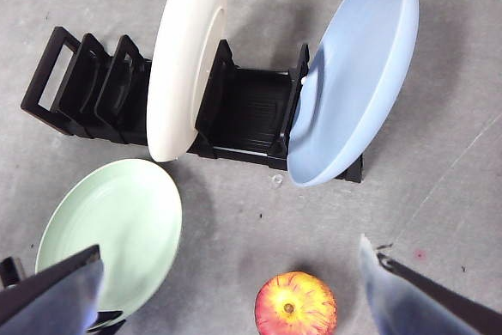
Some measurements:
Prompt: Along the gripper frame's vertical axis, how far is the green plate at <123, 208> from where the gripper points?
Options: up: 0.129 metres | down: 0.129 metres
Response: down: 0.129 metres

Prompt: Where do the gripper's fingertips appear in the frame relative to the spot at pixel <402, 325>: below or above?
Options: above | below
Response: above

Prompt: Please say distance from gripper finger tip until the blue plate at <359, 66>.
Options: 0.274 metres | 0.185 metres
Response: 0.274 metres

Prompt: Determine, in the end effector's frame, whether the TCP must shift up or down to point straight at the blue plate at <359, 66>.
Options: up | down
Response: up

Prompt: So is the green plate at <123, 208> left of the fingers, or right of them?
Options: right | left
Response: left

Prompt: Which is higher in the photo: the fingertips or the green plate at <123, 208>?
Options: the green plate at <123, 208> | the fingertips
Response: the green plate at <123, 208>

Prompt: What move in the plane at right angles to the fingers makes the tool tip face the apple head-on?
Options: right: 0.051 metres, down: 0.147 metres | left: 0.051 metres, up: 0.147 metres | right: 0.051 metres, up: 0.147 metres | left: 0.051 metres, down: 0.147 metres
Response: right: 0.051 metres, down: 0.147 metres

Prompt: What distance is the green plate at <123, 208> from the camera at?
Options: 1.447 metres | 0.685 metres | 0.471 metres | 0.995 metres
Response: 0.471 metres

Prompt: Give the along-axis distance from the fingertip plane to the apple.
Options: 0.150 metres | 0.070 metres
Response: 0.150 metres

